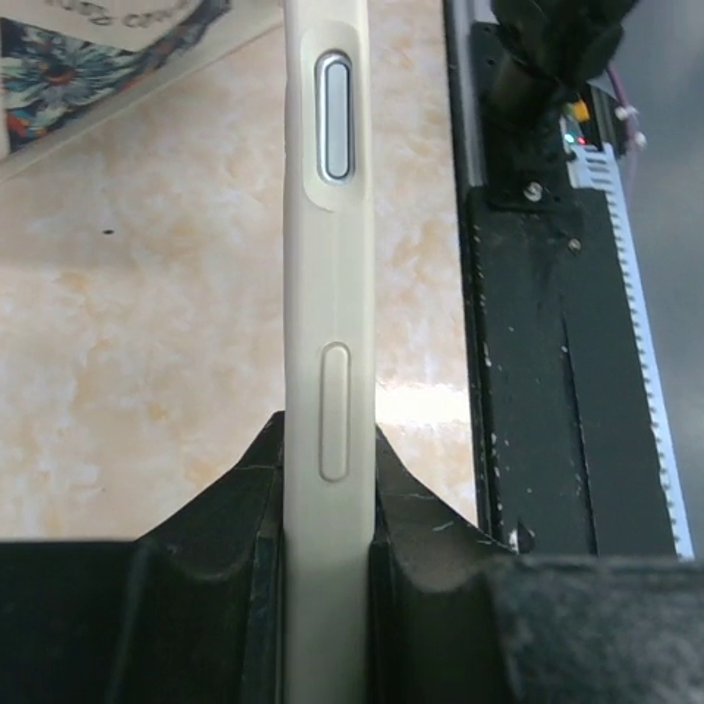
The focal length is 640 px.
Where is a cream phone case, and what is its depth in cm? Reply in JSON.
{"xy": [332, 443], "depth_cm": 8.4}
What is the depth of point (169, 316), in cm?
43.5
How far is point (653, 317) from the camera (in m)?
0.474
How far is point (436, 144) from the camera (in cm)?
52.1
